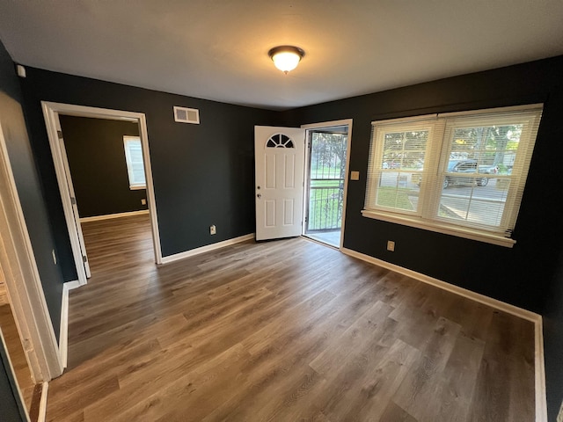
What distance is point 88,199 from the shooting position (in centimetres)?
518

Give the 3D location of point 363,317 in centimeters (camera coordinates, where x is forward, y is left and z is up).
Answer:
(212, -79, -103)

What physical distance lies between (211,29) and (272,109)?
269cm

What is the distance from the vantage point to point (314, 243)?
397 cm

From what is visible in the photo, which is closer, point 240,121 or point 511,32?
point 511,32

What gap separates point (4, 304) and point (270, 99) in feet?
12.7

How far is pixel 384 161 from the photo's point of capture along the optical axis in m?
2.96

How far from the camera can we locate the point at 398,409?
135 centimetres

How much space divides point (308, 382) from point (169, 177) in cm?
288

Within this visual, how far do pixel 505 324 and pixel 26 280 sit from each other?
12.2 feet

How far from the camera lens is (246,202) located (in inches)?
160

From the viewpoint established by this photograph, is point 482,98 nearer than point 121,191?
Yes

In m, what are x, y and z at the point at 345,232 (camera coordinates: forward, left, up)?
(3.53, -1.02, -0.34)

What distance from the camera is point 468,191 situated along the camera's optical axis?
2.36m

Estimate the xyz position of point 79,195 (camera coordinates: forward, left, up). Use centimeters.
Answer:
(506, 464, 35)

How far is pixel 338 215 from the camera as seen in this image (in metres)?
5.07

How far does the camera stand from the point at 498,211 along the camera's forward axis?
2.21m

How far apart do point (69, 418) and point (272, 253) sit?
101 inches

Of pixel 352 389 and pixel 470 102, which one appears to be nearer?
pixel 352 389

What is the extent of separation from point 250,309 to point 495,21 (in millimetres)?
2859

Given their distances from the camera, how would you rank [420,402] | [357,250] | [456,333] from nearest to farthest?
[420,402] → [456,333] → [357,250]

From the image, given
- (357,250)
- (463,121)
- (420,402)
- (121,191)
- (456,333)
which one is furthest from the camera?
(121,191)

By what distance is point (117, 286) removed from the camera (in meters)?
2.63
